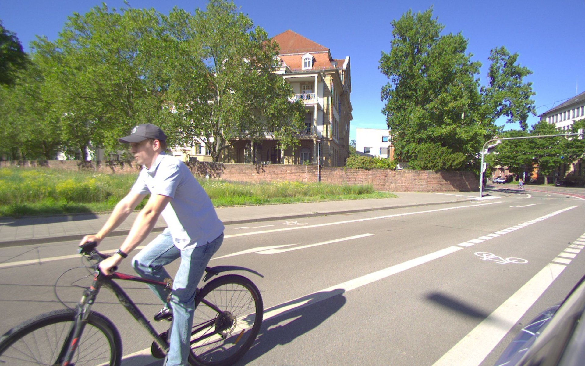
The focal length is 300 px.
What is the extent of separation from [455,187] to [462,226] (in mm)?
26995

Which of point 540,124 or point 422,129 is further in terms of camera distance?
point 540,124

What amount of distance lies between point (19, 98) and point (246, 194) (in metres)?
34.5

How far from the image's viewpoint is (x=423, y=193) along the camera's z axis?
27.1 metres

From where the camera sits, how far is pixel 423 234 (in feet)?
27.6

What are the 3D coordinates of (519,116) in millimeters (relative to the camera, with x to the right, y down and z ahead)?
(22607, -5991, 29678)

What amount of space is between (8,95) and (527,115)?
58658 mm

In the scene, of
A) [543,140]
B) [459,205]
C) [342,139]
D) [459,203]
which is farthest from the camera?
[543,140]

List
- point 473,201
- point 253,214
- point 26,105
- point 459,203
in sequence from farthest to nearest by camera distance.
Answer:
point 26,105 > point 473,201 > point 459,203 > point 253,214

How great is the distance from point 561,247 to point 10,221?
548 inches

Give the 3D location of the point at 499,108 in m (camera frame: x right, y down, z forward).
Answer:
(22.03, -7.14, 31.55)

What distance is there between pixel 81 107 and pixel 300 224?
31.5m

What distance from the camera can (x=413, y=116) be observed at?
131ft

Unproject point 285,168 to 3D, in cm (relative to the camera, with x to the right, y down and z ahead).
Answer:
(-28, -103, 3053)

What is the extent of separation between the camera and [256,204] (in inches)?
549

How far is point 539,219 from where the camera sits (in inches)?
473

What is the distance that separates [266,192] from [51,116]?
30.6m

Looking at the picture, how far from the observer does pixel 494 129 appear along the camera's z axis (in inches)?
1281

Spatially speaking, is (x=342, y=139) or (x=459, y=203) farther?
(x=342, y=139)

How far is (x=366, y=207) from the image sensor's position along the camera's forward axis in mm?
14961

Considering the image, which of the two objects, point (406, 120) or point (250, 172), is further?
point (406, 120)

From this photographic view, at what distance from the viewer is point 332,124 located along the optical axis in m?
42.3

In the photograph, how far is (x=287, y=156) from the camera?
1722 inches
